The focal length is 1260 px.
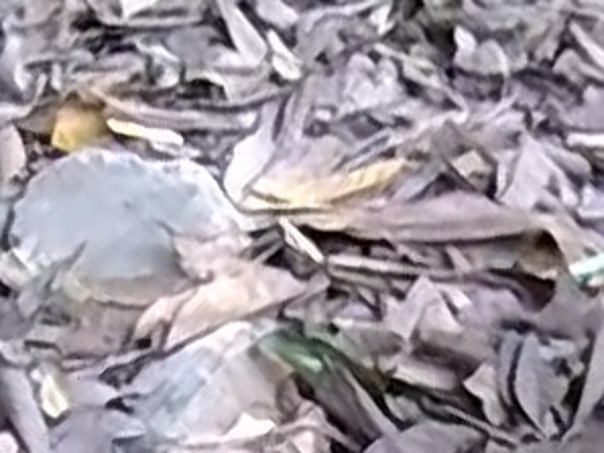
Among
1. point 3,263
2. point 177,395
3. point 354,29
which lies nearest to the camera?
point 177,395

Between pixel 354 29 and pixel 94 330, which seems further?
pixel 354 29

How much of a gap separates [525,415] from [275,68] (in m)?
0.411

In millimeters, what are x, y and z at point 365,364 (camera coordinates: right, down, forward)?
(39, 85, 774)

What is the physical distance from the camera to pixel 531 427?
0.720m

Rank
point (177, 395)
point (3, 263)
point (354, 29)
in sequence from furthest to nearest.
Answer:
point (354, 29)
point (3, 263)
point (177, 395)

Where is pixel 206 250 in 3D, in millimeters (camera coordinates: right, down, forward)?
(-64, 16, 842)

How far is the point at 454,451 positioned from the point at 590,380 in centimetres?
9.3

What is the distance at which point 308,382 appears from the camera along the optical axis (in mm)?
764

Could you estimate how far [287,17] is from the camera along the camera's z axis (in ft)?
3.653

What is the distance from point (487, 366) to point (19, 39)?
559 millimetres

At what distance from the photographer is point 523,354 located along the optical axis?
0.768 m

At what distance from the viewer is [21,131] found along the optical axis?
976mm

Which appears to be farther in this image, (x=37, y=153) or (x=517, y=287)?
(x=37, y=153)

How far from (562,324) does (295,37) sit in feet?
1.337

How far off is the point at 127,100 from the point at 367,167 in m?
0.198

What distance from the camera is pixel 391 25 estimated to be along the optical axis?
1.104 metres

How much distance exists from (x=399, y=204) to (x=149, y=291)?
0.192 m

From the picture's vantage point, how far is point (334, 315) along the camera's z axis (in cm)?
83.3

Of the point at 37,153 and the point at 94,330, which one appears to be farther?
the point at 37,153

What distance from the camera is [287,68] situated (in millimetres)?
1023

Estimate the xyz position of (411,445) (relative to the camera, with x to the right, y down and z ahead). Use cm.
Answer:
(6.4, 12.8, 73.8)

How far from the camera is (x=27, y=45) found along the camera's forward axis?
108.2 centimetres
